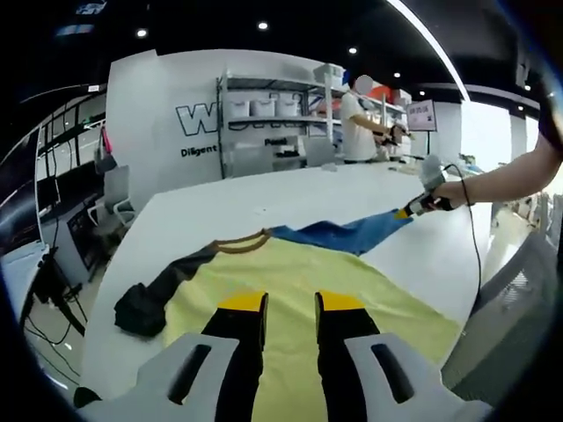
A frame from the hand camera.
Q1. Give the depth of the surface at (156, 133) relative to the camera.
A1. That's 6.3 feet.

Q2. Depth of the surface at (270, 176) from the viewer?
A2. The depth is 3.6 feet.

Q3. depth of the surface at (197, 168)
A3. Looks like 7.9 feet.

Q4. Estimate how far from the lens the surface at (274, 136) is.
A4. Estimated at 9.4 feet.

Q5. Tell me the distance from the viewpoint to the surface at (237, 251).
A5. About 1.2 feet.

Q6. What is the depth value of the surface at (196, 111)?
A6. Roughly 7.1 feet.

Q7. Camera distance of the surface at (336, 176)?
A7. The surface at (336, 176) sits about 3.4 feet away.

